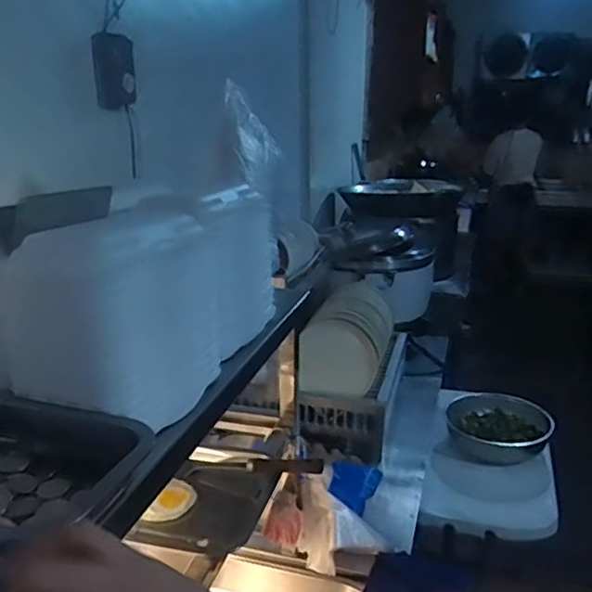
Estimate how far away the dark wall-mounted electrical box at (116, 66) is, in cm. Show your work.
Endpoints: (110, 32), (117, 110)
Physical size ~ 15.2 cm
Apparent size = sqrt((117 - 110)**2 + (110 - 32)**2) = 78 px
Focal length ~ 600 px
Depth = focal length * physical size / apparent size = 600 * 15.2 / 78 = 116.9 cm
